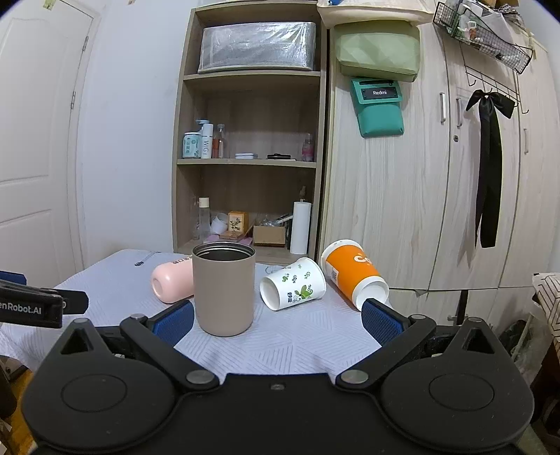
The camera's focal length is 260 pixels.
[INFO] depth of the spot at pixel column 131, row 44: 95.3 cm
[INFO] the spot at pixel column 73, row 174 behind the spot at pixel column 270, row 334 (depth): 78.8 cm
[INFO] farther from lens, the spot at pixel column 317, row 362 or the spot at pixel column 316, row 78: the spot at pixel column 316, row 78
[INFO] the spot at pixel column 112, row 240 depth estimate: 127.7 cm
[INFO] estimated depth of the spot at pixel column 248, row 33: 63.5 cm
